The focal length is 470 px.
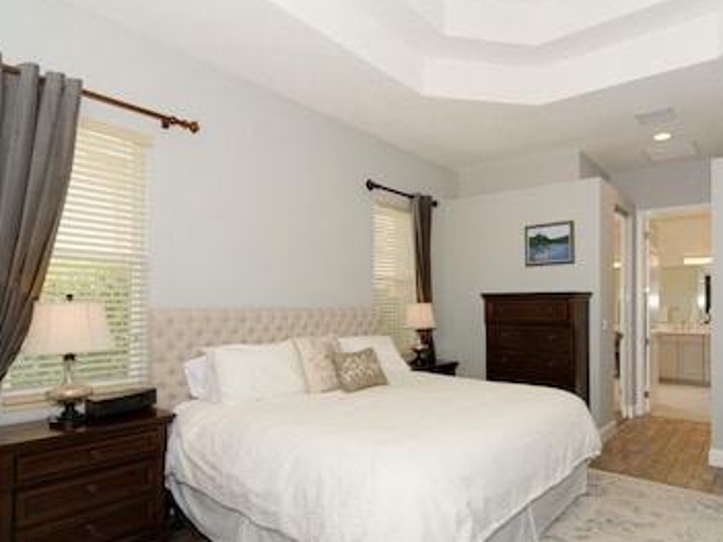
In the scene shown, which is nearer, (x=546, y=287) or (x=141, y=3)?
(x=141, y=3)

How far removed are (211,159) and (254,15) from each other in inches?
41.9

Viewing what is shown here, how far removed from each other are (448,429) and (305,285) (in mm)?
2268

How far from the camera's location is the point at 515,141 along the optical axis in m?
4.62

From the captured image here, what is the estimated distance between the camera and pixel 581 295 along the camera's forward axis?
13.1ft

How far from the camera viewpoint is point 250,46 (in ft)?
10.9

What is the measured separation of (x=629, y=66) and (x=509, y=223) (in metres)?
1.95

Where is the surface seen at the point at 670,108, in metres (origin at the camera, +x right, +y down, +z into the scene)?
(2.59, -1.35, 3.54)

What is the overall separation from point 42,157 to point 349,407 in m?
2.05

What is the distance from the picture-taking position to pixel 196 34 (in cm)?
329

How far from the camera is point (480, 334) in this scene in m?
4.94

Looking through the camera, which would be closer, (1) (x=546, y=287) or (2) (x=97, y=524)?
(2) (x=97, y=524)

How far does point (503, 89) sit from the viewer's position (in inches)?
147

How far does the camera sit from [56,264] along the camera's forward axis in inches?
119

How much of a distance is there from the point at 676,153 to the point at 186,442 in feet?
17.2

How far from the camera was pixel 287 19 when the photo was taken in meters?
2.94

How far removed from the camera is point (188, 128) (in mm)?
3505

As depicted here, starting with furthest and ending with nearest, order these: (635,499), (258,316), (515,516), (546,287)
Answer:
(546,287), (258,316), (635,499), (515,516)

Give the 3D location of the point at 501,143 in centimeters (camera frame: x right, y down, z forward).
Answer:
(150, -129, 470)

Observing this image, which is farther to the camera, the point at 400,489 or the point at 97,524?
the point at 97,524

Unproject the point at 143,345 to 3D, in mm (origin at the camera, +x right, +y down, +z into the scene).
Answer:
(-1308, 493, 3310)

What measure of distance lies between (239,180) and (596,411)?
12.2ft

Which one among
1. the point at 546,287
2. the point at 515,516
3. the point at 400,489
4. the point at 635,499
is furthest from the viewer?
the point at 546,287
